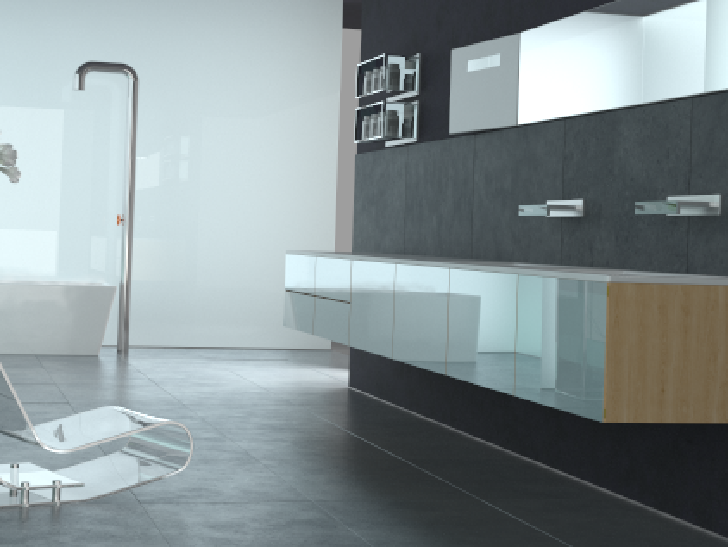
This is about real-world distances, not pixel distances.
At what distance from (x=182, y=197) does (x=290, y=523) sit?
960 cm

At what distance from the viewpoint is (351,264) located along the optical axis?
30.9 feet

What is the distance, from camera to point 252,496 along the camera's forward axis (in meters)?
7.02

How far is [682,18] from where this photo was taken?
6788 mm

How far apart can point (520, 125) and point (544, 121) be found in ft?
1.05

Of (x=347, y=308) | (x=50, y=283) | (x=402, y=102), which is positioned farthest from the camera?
(x=50, y=283)

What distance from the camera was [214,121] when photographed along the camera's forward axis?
1575cm

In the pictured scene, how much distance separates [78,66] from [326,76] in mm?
2595

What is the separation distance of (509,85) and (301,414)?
9.13ft

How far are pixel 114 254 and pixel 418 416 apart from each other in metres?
6.01

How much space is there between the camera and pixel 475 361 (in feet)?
23.7

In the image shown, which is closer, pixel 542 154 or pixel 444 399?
pixel 542 154

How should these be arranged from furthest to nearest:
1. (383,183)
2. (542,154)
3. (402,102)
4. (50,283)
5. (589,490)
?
(50,283) > (383,183) > (402,102) > (542,154) > (589,490)

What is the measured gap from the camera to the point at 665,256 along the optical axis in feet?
22.8

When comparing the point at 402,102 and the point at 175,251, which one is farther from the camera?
the point at 175,251

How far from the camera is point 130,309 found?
48.8 ft

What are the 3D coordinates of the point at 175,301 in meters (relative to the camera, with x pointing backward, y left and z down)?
(-15.71, 1.94, 0.28)

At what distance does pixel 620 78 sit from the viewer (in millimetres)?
7399

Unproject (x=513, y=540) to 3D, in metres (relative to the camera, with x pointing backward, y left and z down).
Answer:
(-6.21, -0.60, 1.07)

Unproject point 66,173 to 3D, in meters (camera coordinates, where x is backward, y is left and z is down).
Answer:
(-15.36, 3.01, -1.01)

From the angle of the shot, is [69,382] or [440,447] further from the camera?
[69,382]

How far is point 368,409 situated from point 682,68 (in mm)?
4551

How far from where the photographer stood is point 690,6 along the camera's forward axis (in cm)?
671
